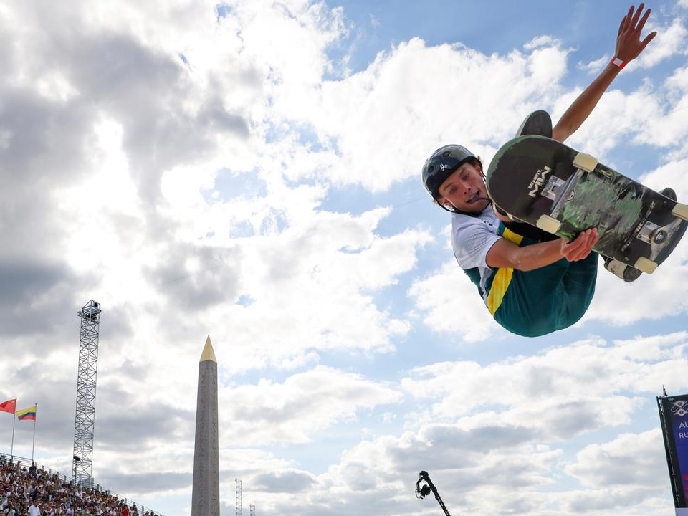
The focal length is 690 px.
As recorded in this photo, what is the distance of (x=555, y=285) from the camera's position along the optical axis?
177 inches

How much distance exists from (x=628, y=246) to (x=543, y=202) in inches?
27.5

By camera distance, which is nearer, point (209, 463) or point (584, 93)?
point (584, 93)

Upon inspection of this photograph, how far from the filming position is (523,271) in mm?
4517

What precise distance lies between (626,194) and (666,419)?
1464cm

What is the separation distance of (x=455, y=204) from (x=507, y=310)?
0.83 m

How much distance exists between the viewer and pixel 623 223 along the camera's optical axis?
4299mm

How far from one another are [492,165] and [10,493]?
24768 mm

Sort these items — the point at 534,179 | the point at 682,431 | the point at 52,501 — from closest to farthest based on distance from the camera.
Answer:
the point at 534,179
the point at 682,431
the point at 52,501

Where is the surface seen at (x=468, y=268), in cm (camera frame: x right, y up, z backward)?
(86, -7, -476)

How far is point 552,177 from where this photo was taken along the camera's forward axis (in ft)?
13.6

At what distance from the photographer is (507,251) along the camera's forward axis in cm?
417

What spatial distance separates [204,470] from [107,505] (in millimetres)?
15379

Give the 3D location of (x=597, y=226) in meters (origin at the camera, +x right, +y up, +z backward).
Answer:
(1.56, 0.19, -4.25)

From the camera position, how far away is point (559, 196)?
4126 mm

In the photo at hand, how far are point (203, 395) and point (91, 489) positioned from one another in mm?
19951

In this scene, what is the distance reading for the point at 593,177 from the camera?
4206 millimetres

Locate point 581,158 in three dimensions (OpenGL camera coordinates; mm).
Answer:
(1426, 600, -4133)

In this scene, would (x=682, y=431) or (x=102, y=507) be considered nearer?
(x=682, y=431)

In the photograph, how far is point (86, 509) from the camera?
2840 cm

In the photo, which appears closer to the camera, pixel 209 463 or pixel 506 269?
pixel 506 269

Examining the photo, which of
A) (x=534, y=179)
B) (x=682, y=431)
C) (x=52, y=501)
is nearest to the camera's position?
(x=534, y=179)

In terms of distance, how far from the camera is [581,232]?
13.5 feet
